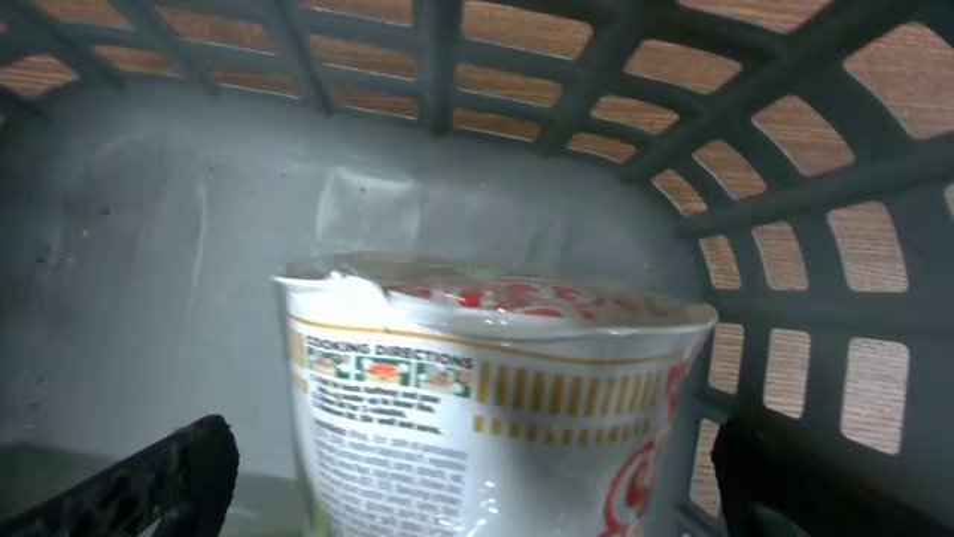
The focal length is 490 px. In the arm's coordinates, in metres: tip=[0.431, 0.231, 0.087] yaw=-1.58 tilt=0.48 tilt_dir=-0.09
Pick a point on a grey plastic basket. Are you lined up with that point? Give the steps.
Grey plastic basket: at (899, 170)
Spot straight below the gripper: (465, 366)
Error right in the picture ≈ 0.074 m
Error up in the picture ≈ 0.052 m
Picture right, in the arm's axes = (cos(yaw), sin(yaw)) = (cos(-1.58), sin(-1.58)) = (-0.009, -1.000)
Picture up, in the arm's axes = (-sin(yaw), cos(yaw)) = (1.000, -0.009)
Move = error right × picture right + error up × picture up = 0.074 × (-0.009, -1.000) + 0.052 × (1.000, -0.009) = (0.051, -0.074) m
New position = tip + move = (0.431, 0.231) + (0.051, -0.074) = (0.482, 0.157) m
Distance to move = √(0.051² + (-0.074)²) = 0.090 m
Lined up (within 0.02 m)? 0.090 ≥ 0.02, so no
